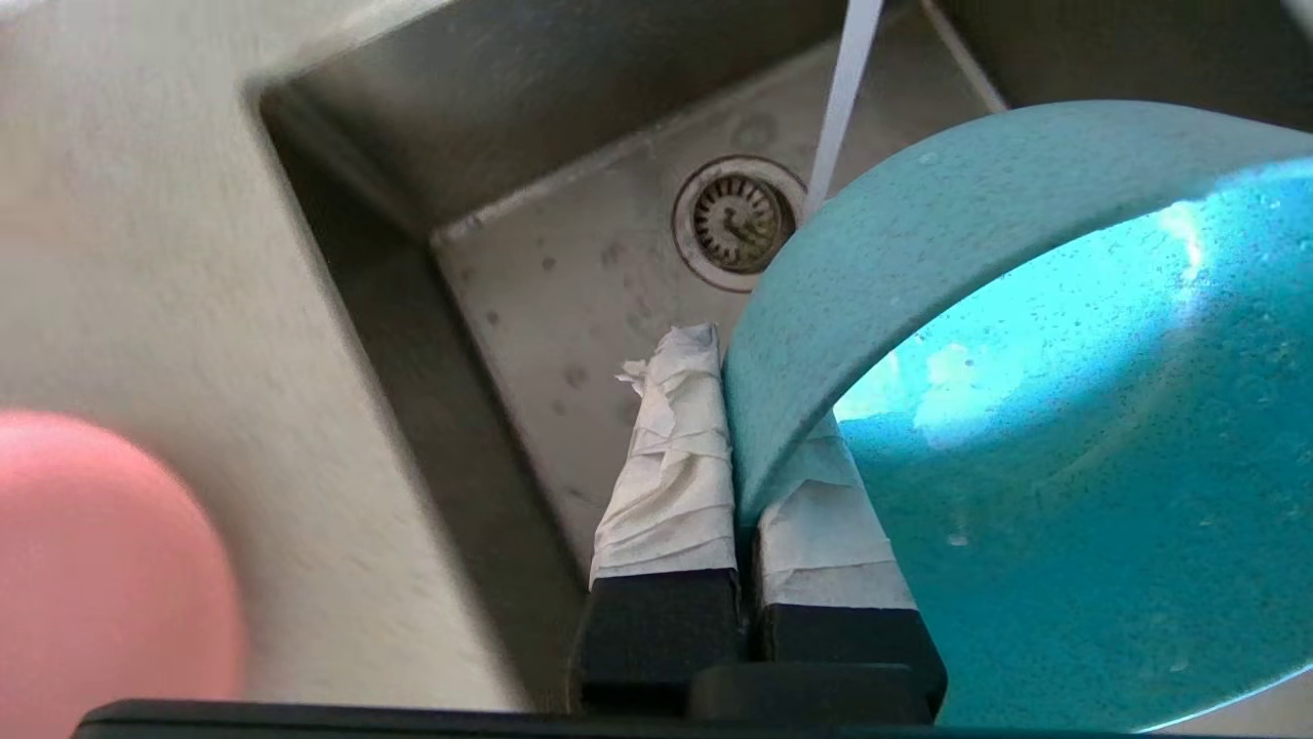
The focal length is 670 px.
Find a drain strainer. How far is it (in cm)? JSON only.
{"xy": [741, 196], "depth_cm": 55.5}
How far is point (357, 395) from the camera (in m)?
0.304
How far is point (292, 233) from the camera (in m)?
0.318
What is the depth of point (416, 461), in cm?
31.2
